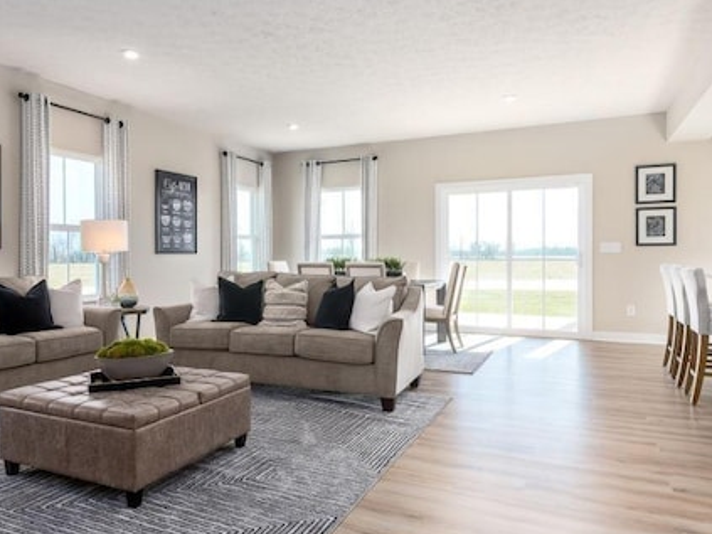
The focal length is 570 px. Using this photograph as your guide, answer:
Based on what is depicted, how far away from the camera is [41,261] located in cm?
478

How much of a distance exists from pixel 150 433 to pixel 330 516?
826mm

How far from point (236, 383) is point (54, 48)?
10.1 ft

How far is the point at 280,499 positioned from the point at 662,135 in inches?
249

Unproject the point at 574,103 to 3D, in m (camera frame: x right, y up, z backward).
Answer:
(2.32, 1.75, -6.25)

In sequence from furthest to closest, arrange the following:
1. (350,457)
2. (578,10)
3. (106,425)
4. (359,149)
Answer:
1. (359,149)
2. (578,10)
3. (350,457)
4. (106,425)

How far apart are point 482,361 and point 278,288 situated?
2.23 meters

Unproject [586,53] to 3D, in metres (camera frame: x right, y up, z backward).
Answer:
(1.81, 1.69, -4.63)

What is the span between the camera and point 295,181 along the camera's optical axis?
8.62 meters

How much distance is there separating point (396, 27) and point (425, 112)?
248cm

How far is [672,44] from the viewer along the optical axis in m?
4.48

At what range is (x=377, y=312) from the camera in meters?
4.28

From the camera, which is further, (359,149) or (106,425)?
(359,149)

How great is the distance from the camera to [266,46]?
427 centimetres

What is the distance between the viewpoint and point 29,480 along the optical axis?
101 inches

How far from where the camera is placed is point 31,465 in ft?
8.21

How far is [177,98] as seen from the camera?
565 centimetres

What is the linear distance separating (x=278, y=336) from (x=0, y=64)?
326cm

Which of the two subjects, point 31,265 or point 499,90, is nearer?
point 31,265

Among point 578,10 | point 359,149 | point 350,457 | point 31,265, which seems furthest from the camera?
point 359,149

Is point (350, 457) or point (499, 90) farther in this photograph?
point (499, 90)

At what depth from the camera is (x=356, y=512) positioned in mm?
2364

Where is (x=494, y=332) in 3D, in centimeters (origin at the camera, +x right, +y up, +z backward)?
(177, -85, -753)
